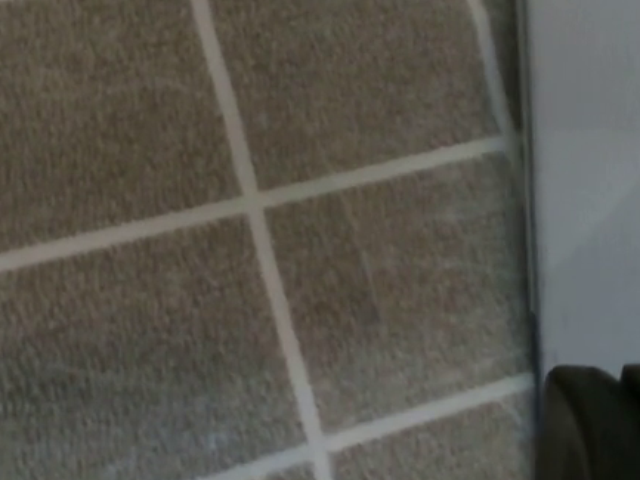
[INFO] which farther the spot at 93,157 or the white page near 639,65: white page near 639,65
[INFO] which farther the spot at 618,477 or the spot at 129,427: spot at 129,427
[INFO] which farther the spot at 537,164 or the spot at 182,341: spot at 537,164
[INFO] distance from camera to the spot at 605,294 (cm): 18.2
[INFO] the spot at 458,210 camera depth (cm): 17.9
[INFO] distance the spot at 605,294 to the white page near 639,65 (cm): 4.9
